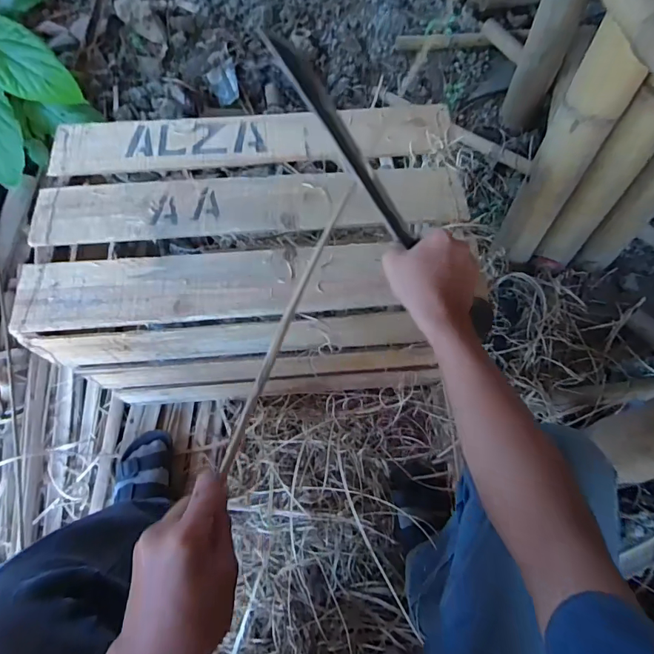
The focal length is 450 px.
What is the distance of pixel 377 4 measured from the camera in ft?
4.403

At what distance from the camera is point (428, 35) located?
4.094 feet

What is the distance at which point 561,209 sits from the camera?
826 millimetres

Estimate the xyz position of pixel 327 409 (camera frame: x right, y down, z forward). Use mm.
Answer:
(0, 152, 822)

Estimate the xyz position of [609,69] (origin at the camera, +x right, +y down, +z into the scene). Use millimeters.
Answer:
(362, -330, 574)

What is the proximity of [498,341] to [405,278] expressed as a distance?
42.0 cm

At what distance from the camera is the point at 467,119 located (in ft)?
3.951

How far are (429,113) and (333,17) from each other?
88.8 cm

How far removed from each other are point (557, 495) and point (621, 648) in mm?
113

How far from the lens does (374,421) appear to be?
82.7cm

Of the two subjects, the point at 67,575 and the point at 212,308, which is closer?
the point at 67,575

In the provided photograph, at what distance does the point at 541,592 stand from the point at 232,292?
43.4cm

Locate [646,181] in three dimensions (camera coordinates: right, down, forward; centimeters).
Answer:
(53.3, -24.2, 74.4)

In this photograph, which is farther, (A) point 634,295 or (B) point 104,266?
(A) point 634,295

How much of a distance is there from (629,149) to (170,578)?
0.801 metres

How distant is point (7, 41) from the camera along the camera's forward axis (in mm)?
811

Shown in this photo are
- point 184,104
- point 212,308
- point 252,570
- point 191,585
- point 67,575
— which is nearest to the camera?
point 191,585

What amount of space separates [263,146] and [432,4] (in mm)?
1050

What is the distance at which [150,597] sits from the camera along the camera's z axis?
0.964 ft

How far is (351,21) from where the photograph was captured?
4.331 feet

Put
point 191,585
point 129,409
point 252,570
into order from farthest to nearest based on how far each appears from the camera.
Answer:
1. point 129,409
2. point 252,570
3. point 191,585

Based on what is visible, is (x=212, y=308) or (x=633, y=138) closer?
(x=212, y=308)

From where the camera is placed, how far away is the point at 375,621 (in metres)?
0.728
